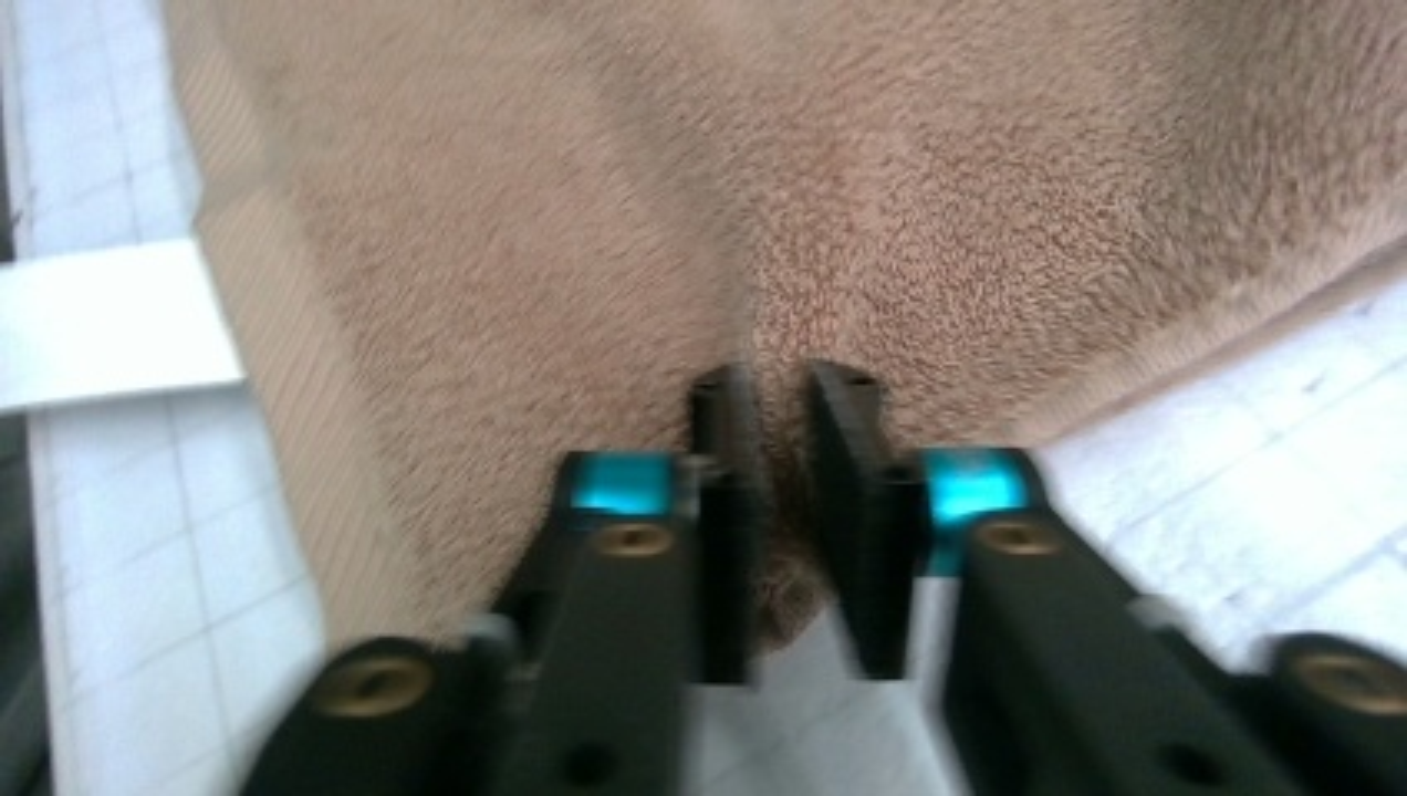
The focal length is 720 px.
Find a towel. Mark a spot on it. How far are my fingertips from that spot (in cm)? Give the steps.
Where the fingertips would meet: at (759, 439), depth: about 11.2 cm
Towel: at (798, 184), depth: about 12.4 cm
Forward = object depth - fingertip depth = 12.4 - 11.2 = 1.2 cm
Right of the fingertips: about 0.8 cm
Down from the fingertips: about -4.3 cm
Total distance = sqrt(forward^2 + right^2 + down^2) = sqrt(1.2^2 + 0.8^2 + (-4.3)^2) = 4.5 cm
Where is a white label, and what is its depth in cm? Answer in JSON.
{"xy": [114, 326], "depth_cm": 14.9}
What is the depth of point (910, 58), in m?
0.139
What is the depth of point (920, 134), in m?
0.128
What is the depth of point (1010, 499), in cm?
7.4
